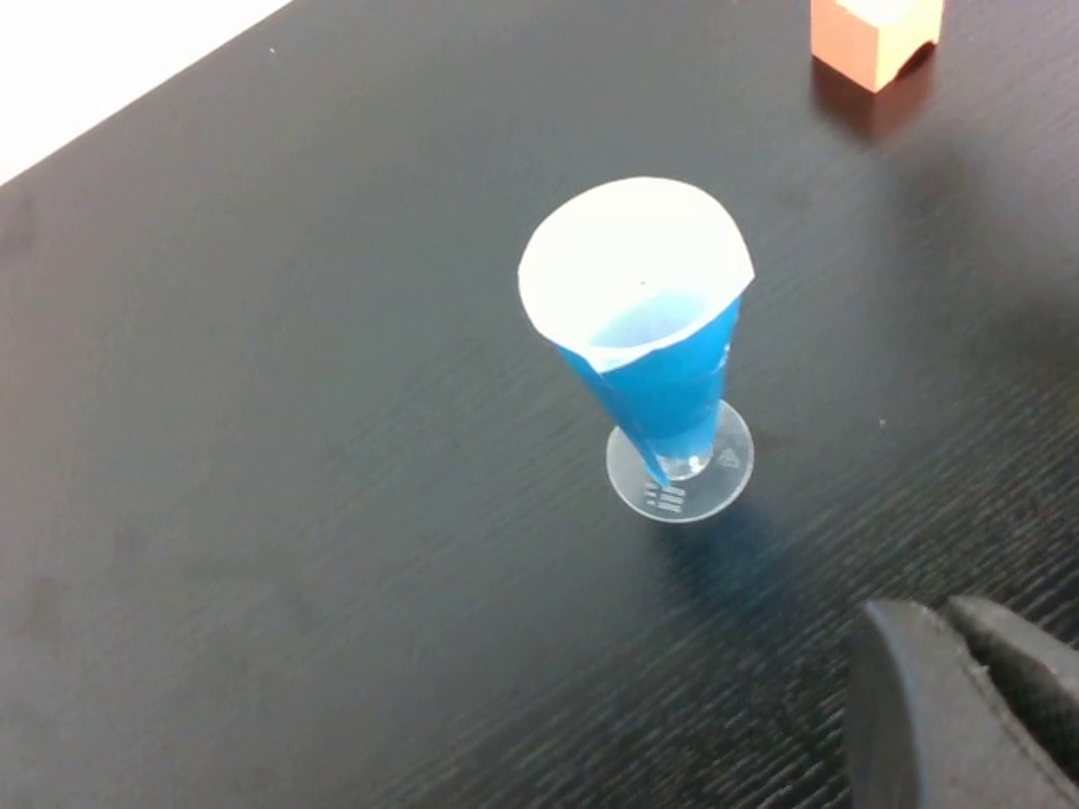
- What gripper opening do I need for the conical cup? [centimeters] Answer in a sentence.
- That'd be about 5.4cm.
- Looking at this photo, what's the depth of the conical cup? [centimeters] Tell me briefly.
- Approximately 25.3cm.
